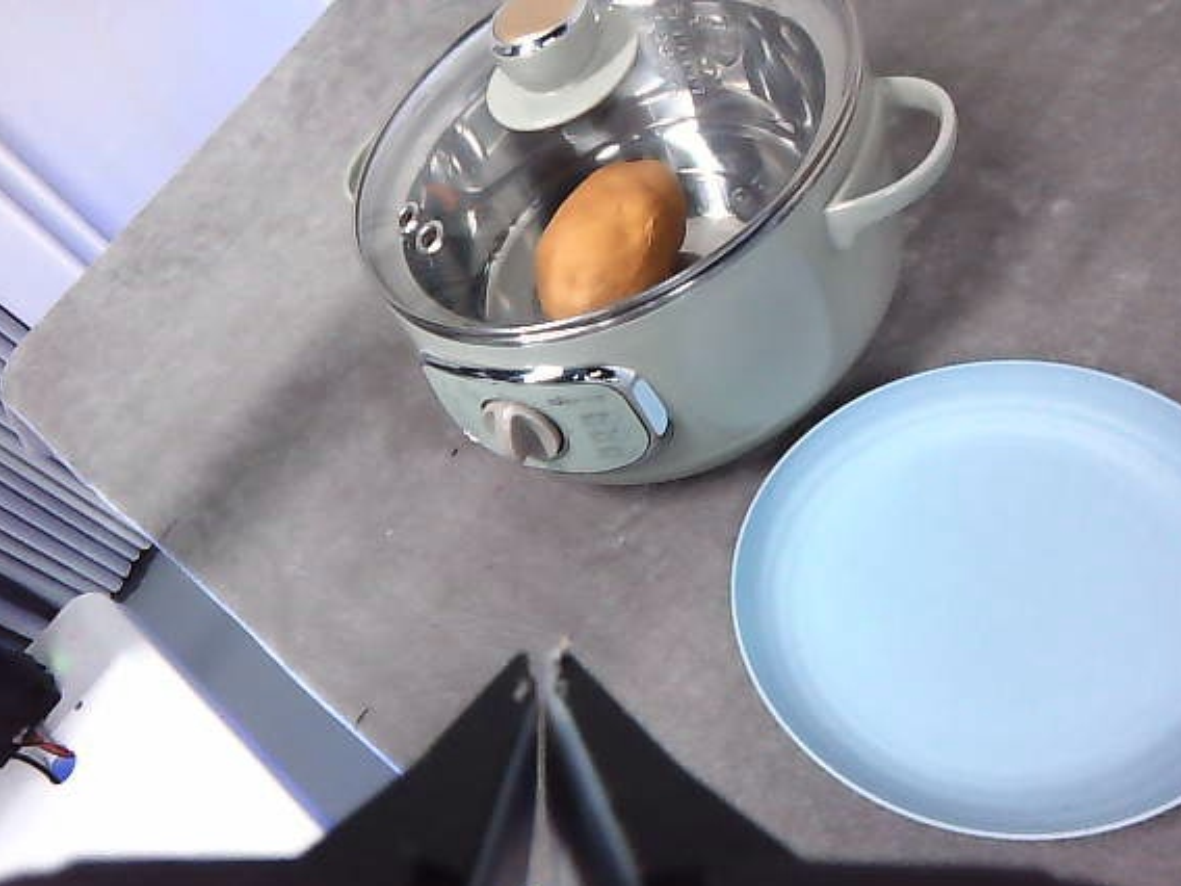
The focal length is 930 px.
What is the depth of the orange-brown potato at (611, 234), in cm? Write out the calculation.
Physical size: about 7.9 cm
Edge pixels: (536, 260), (688, 209)
Size in the image = sqrt((688 - 536)^2 + (260 - 209)^2) = 160 px
Distance from the camera = focal length * physical size / size in the image = 930 * 7.9 / 160 = 45.9 cm
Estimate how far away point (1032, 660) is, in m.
0.36
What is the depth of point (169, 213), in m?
0.82
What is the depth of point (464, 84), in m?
0.48
